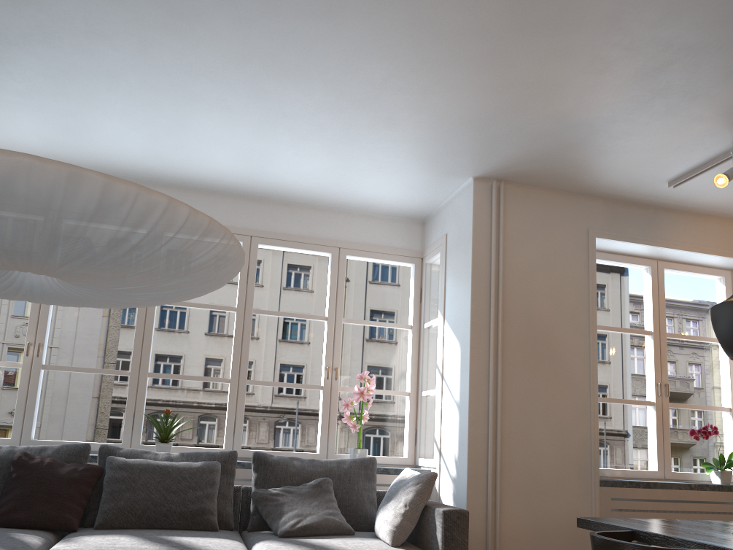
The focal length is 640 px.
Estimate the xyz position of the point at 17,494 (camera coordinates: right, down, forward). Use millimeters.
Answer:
(-1870, 1171, 3369)

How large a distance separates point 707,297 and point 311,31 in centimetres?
2159

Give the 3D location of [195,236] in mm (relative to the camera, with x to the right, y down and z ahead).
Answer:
(-534, -119, 2033)

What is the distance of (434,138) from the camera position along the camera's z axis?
3.96 metres

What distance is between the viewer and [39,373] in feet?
14.1

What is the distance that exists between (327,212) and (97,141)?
173 cm

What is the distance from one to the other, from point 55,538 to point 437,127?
308cm

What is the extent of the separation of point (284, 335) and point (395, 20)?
56.4 meters

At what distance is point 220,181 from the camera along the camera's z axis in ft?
15.6

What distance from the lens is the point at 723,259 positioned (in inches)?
195

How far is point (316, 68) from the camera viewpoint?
10.9ft

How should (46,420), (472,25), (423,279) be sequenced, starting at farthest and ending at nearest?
(46,420) → (423,279) → (472,25)

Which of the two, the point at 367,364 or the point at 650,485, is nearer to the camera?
the point at 650,485

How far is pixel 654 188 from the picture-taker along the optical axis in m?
4.49

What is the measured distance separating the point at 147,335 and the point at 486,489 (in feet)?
8.37

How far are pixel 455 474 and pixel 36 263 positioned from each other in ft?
9.79

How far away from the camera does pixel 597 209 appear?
184 inches

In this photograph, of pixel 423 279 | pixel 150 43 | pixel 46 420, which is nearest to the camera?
pixel 150 43

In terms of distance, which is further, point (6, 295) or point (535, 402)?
point (535, 402)

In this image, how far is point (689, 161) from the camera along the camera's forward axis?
4.07m

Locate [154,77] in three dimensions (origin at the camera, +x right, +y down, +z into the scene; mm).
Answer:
(-1110, -1027, 3461)

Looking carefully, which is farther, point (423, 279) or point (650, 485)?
point (423, 279)

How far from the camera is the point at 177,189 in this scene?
4.87m
